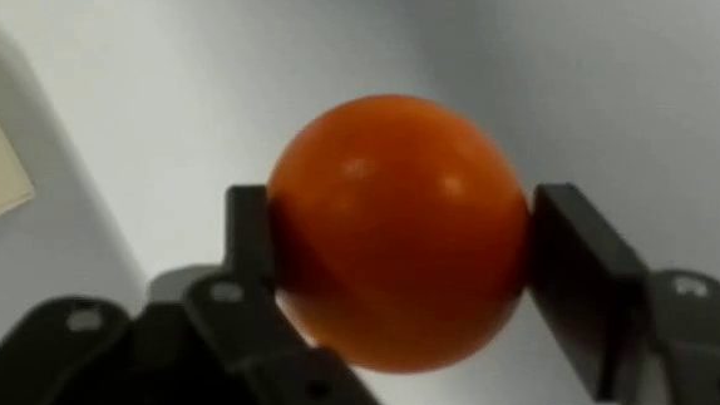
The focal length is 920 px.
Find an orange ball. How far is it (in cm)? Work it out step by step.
Position in the image: (399, 208)
Edge pixels: (383, 95), (419, 370)
Size in pixels = √((419 - 383)² + (370 - 95)²) = 277 px
Physical size ≈ 4.8 cm
Depth = focal length · physical size / size in pixels = 920 · 4.8 / 277 = 15.9 cm
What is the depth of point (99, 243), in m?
0.398
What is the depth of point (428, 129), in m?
0.157
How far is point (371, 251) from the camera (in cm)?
14.8
